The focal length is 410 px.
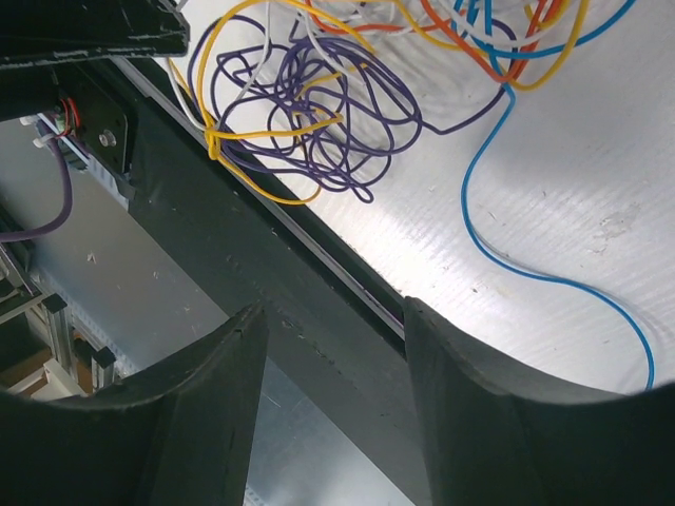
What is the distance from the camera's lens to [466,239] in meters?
0.21

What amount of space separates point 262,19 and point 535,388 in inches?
8.41

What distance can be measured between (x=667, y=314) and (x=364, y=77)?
172 mm

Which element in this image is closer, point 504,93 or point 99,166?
point 504,93

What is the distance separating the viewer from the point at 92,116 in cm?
32.4

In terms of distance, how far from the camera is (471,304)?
0.751 ft

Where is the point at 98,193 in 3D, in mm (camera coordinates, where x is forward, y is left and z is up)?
(405, 235, 63)

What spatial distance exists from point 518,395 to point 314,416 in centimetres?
34.4

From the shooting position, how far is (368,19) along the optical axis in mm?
181

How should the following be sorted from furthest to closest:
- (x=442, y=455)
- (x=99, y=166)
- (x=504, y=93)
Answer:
(x=99, y=166)
(x=504, y=93)
(x=442, y=455)

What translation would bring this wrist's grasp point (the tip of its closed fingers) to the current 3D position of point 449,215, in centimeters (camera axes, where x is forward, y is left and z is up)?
(5.9, -5.9, 3.9)

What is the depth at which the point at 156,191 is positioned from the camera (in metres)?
0.34

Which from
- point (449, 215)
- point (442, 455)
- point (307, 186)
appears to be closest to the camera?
point (442, 455)

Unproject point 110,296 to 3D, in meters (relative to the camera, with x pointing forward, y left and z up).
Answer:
(0.526, 0.290, -0.052)

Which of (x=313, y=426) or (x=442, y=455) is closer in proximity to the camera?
(x=442, y=455)

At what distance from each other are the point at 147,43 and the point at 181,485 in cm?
13.9

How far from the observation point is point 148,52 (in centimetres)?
14.3

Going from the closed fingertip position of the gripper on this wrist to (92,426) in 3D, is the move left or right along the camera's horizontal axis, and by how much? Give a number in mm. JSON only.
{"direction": "left", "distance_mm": 25}

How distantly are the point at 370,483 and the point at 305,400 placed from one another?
10.5 centimetres

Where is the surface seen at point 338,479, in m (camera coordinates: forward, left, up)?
(0.420, -0.002, -0.230)

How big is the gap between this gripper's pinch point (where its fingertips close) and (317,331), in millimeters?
166

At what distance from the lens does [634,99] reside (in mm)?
146

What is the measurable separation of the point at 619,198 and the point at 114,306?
0.55 metres

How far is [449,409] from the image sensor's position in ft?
0.29

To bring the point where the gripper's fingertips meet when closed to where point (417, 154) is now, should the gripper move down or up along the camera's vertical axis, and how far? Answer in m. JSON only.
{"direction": "up", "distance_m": 0.068}

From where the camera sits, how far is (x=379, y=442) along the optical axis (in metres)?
0.34
